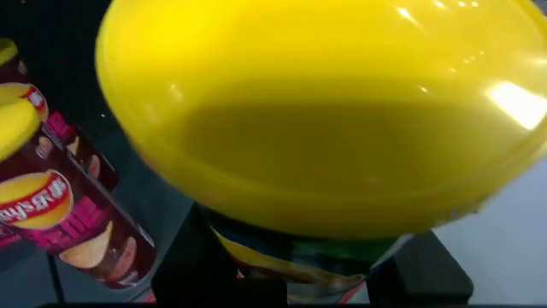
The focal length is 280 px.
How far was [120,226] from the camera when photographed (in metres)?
0.245

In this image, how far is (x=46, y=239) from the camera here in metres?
0.197

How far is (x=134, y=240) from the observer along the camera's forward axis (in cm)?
26.6

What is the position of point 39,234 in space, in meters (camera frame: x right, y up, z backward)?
(-0.166, -0.051, -0.191)

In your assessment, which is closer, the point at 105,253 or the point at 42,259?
the point at 105,253

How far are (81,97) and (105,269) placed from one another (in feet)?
0.972

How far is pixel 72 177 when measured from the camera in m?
0.192

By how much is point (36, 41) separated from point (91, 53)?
0.061 meters

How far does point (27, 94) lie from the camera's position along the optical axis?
0.265 m

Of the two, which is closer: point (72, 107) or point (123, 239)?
point (123, 239)

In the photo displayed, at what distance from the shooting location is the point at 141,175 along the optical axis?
40.1 cm

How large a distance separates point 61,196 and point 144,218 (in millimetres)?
171

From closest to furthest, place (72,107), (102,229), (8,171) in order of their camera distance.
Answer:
(8,171)
(102,229)
(72,107)

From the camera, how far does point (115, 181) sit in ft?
1.270

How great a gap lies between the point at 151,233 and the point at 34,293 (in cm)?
13.4

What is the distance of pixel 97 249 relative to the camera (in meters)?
0.229

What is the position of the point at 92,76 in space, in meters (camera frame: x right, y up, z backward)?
(-0.279, 0.128, -0.413)

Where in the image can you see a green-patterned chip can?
[325, 111]
